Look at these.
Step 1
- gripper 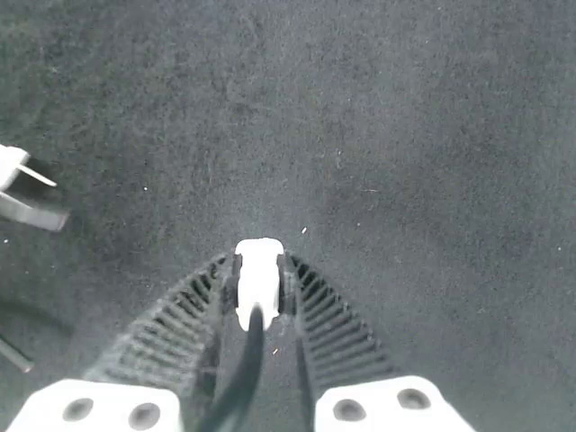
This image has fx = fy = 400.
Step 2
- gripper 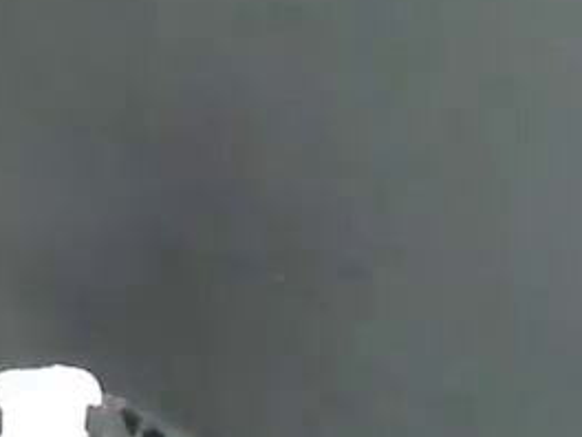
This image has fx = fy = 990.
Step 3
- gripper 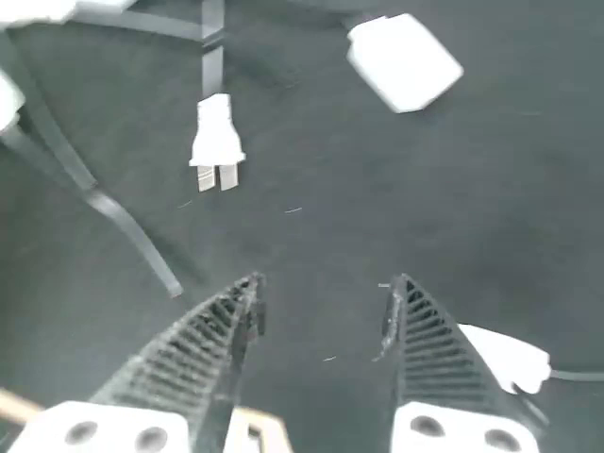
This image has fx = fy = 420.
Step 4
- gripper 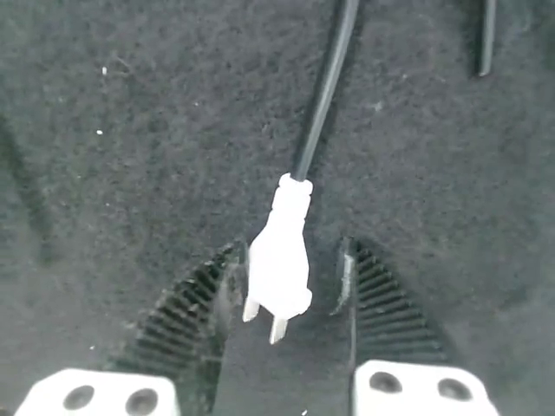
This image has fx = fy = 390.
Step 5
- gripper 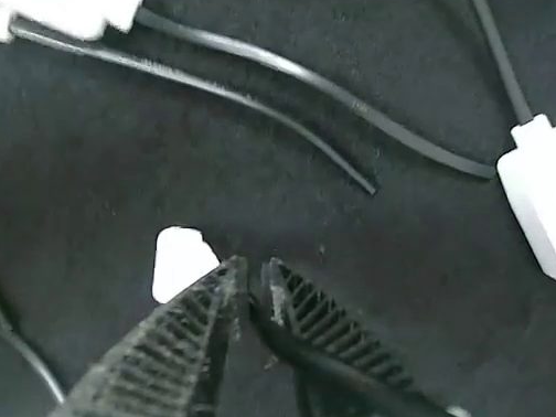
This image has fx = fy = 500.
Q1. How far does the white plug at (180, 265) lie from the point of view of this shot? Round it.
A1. around 17cm

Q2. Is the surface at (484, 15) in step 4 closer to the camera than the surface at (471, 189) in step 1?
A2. yes

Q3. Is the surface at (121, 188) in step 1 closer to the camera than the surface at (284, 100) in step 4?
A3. no

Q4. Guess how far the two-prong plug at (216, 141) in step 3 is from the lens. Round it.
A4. around 24cm

